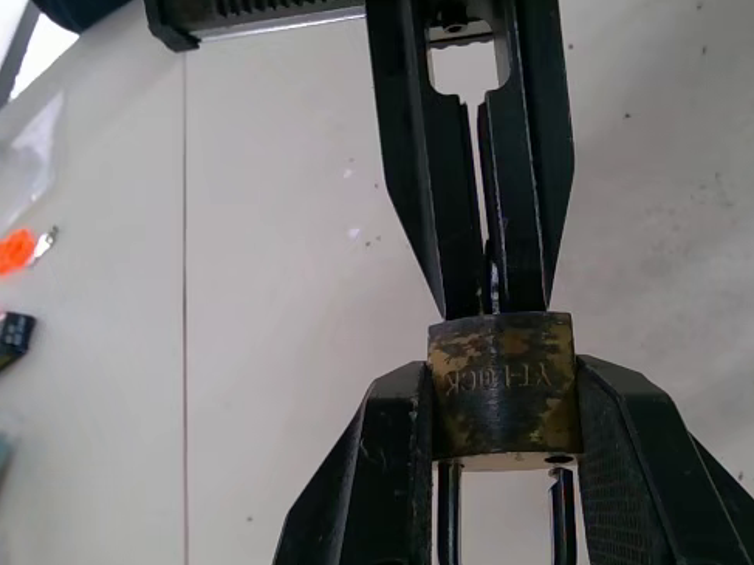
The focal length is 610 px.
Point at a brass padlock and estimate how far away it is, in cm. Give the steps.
Position in the image: (502, 397)
Endpoints: (433, 388), (574, 381)
Span in the image = sqrt((574 - 433)^2 + (388 - 381)^2) = 141 px
Physical span: about 2.1 cm
Distance from the camera = focal length * physical span / span in the image = 610 * 2.1 / 141 = 9.1 cm
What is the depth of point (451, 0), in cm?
10.8
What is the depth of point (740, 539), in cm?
6.1
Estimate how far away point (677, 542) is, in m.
0.06
